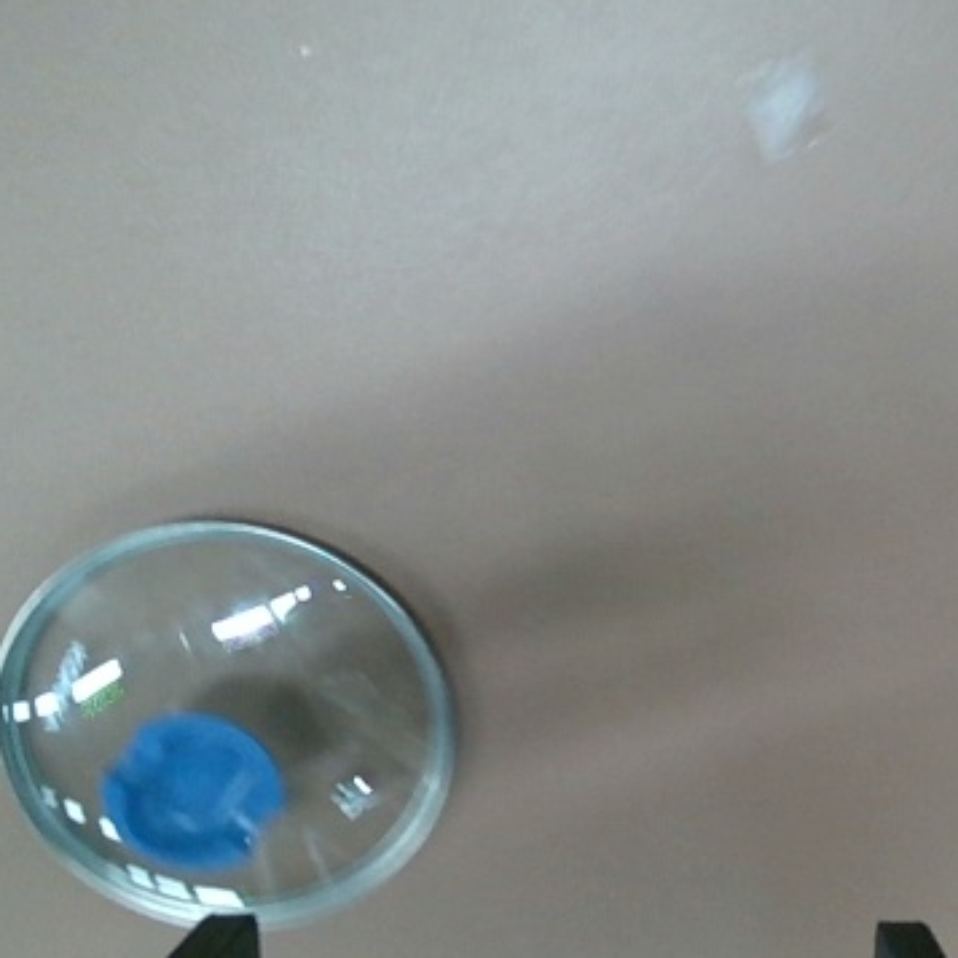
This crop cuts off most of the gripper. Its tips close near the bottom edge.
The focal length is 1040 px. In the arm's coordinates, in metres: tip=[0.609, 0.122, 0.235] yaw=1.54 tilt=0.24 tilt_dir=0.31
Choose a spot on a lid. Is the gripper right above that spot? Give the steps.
Lid: at (229, 733)
Where the gripper would land: (556, 507)
Offset right in the image ~ -0.123 m
Offset up in the image ~ -0.070 m
Image right, in the arm's axes = (cos(yaw), sin(yaw)) = (cos(1.54), sin(1.54)) = (0.031, 1.000)
Image up, in the arm's axes = (-sin(yaw), cos(yaw)) = (-1.000, 0.031)
Move = offset right * image right + offset up * image up = -0.123 * (0.031, 1.000) + (-0.070) * (-1.000, 0.031) = (0.066, -0.125) m
Goal = tip + move = (0.609, 0.122) + (0.066, -0.125) = (0.675, -0.003) m
Distance to move = sqrt(0.066**2 + (-0.125)**2) = 0.141 m
Lined up (within 0.02 m)? 0.141 >= 0.02, so no
